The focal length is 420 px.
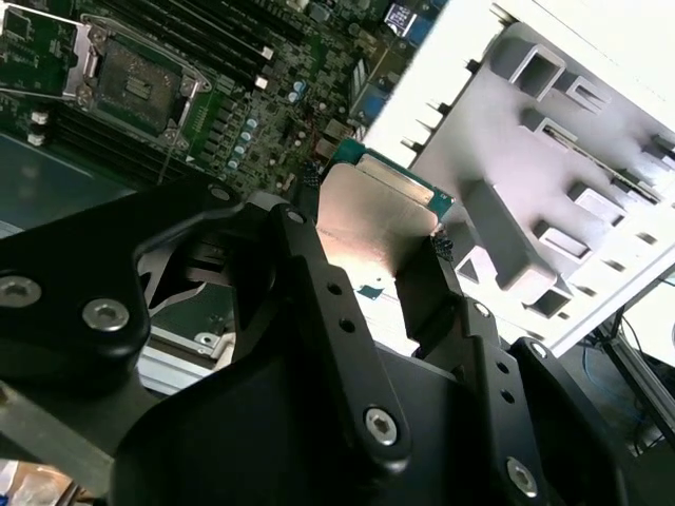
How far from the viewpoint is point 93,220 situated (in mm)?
79

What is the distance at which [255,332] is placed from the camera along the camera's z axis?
95mm

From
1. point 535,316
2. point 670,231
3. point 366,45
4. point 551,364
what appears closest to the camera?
point 551,364

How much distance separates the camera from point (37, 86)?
1.094ft

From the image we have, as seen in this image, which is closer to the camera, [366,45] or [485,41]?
[366,45]

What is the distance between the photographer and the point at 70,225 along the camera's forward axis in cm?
7.6

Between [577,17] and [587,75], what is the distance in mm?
46

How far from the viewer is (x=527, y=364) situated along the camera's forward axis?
107mm

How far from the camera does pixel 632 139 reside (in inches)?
14.27

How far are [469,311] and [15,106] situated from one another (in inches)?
15.84

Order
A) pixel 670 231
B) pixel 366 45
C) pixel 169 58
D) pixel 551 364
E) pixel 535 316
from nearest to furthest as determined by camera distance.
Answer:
pixel 551 364 → pixel 366 45 → pixel 169 58 → pixel 670 231 → pixel 535 316

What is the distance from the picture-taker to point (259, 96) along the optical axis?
0.34 m

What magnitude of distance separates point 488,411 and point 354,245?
0.08 meters

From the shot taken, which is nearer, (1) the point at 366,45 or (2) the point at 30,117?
(1) the point at 366,45

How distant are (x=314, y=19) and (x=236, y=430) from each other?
31.4cm

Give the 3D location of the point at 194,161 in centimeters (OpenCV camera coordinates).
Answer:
(-12.4, -7.8, 36.6)

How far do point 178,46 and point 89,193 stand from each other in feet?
0.47

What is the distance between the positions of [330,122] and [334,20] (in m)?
0.07

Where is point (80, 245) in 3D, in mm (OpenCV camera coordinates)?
(-45, -1, 73)

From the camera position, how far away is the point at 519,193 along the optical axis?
0.39m

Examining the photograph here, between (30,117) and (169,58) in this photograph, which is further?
(30,117)

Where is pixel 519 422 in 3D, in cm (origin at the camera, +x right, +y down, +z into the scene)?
(3.5, 3.3, 7.9)

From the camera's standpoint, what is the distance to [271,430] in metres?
0.06
